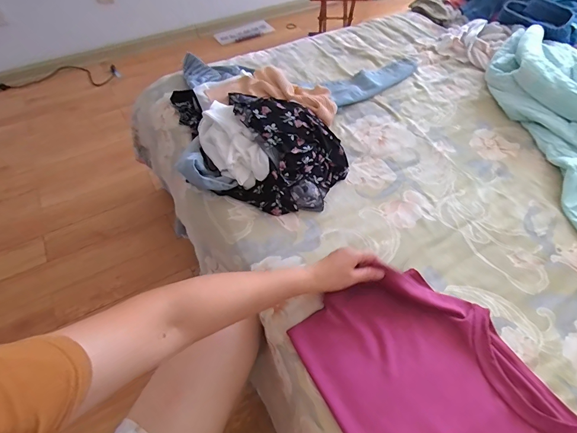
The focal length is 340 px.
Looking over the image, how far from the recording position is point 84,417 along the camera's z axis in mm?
860

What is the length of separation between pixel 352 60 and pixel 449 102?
322 millimetres

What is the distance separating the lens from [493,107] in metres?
0.90

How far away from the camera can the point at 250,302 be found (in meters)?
0.47

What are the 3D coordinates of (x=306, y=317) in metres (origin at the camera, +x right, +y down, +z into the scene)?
(0.029, 0.163, 0.553)

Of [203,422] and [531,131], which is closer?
[203,422]

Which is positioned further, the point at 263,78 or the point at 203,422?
the point at 263,78

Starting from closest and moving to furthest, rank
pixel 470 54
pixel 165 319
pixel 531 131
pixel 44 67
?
pixel 165 319 < pixel 531 131 < pixel 470 54 < pixel 44 67

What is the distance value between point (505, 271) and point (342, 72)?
70.0 centimetres

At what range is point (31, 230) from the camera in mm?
1208

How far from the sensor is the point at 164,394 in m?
0.52

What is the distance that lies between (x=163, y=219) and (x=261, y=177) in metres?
0.73

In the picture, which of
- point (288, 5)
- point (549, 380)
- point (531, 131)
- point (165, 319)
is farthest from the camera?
point (288, 5)

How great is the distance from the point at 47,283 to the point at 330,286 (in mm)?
1033

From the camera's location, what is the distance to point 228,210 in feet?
2.29

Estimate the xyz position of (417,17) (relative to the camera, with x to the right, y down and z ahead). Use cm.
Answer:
(45.5, -70.3, 121.3)

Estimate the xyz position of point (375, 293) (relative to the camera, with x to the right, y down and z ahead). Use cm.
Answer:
(13.9, 12.3, 54.7)

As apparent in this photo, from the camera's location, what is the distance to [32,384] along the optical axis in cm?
23.5

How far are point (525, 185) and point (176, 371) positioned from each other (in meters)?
0.76

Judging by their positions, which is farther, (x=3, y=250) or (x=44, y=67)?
(x=44, y=67)

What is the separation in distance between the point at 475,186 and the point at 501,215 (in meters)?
0.08

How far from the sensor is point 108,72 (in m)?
2.17

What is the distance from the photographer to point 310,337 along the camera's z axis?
52.4cm
